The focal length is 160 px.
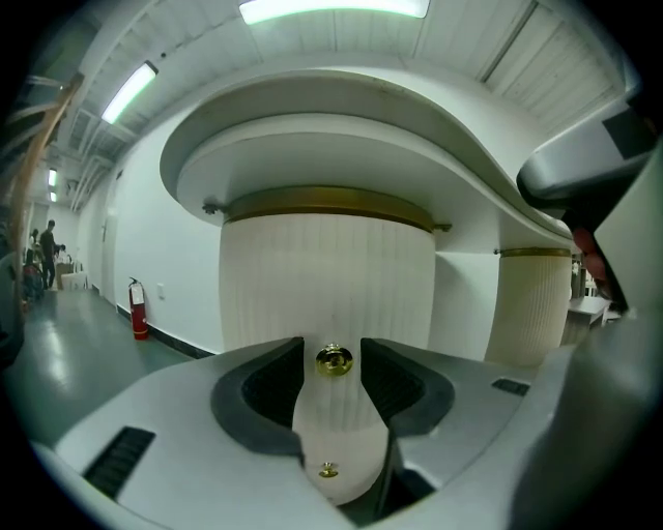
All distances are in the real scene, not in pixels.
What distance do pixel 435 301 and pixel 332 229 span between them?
0.718 m

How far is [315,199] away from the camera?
0.125 metres

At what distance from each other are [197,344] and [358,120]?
1.251 metres

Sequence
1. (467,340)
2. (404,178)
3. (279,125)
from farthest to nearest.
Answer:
(467,340) → (404,178) → (279,125)

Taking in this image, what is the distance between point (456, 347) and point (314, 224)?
93.0 cm

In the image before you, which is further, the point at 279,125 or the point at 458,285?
the point at 458,285

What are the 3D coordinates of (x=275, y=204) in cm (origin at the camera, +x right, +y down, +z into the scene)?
(-5.3, -5.4, 13.2)

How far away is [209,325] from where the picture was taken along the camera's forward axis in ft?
2.389

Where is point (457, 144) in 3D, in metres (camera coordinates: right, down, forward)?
(0.086, -0.083, 0.075)

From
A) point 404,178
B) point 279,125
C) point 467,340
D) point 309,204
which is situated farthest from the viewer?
point 467,340

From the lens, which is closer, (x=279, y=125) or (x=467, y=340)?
(x=279, y=125)

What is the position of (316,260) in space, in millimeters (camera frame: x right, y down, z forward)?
(-14, -3, 125)

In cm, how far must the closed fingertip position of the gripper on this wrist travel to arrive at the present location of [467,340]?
92.0

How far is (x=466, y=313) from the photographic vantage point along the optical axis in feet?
2.033

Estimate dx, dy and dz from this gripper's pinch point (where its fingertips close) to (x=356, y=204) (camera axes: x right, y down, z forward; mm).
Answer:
(12, -104, 18)

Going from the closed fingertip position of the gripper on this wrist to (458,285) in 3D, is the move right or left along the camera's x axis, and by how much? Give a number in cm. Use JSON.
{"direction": "right", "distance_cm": 58.6}

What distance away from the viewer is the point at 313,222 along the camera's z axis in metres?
0.124

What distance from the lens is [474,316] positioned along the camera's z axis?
2.020 ft

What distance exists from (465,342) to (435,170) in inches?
36.66

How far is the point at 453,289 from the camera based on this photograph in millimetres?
628

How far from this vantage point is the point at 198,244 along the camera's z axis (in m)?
0.733

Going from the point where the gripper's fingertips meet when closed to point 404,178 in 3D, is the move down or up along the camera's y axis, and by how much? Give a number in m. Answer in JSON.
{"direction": "up", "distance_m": 0.116}

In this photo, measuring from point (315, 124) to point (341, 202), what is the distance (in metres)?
0.064

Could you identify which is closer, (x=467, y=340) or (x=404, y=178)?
(x=404, y=178)

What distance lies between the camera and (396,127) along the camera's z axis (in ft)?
0.243

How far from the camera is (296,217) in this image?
0.406 feet

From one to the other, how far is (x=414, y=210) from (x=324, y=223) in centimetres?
9.9
